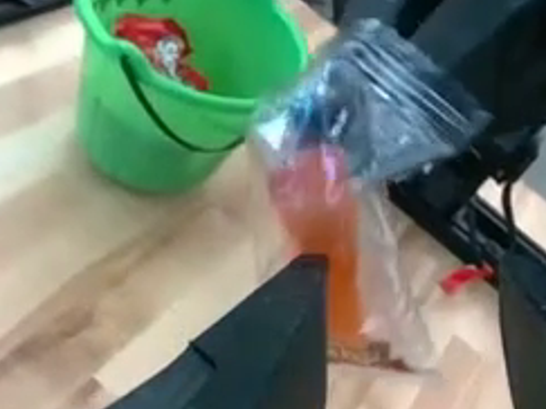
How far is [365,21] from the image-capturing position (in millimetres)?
112

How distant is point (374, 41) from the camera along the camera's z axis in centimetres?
11.0

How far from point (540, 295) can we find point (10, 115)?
0.532m

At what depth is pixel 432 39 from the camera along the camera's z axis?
11.4 cm

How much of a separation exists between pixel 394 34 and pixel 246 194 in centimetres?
50.0

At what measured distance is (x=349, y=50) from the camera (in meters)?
0.109

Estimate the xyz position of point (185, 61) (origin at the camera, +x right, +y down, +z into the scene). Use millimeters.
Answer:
(-68, -114, 582)

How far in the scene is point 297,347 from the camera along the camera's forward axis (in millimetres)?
78

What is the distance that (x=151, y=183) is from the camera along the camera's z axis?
54.5cm

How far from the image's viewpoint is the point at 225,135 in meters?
0.490

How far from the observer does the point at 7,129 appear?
552 mm

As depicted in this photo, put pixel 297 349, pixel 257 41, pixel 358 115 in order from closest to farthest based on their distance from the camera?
pixel 297 349 < pixel 358 115 < pixel 257 41

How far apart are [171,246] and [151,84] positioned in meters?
0.140

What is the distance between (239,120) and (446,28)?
367 millimetres

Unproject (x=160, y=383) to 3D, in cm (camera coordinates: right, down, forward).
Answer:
(-1.0, 1.6, 7.0)

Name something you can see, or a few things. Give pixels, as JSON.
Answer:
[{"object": "green bucket", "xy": [176, 64]}]

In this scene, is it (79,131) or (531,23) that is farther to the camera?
(79,131)

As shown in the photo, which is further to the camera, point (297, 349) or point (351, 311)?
point (351, 311)
